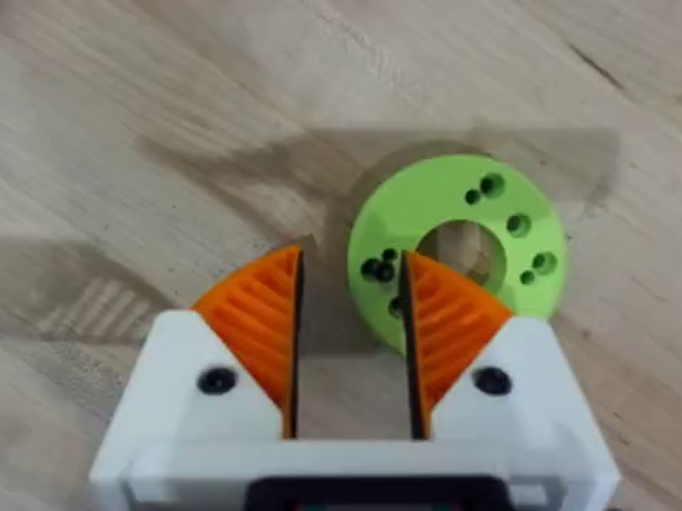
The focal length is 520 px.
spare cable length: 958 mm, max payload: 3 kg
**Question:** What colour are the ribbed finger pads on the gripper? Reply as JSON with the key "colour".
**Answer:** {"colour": "orange"}

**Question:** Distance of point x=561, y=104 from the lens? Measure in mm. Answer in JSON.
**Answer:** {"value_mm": 219}

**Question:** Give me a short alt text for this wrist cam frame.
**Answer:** Gripper above a holed ring on wood

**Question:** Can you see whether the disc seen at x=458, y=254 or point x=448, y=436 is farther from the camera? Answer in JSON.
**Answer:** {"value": "disc seen at x=458, y=254"}

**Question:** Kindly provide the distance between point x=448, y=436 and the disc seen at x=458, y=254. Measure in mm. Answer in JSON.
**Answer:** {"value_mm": 120}

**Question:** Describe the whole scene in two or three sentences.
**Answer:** A gripper with white jaws and ribbed orange pads reaches in from the bottom of the frame. Beyond it, a flat green ring with a central hole and several smaller holes lies on a light wooden surface. Soft shadows fall across the wood.

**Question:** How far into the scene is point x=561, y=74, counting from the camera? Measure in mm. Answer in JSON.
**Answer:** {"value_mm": 218}

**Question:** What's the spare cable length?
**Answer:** 958 mm

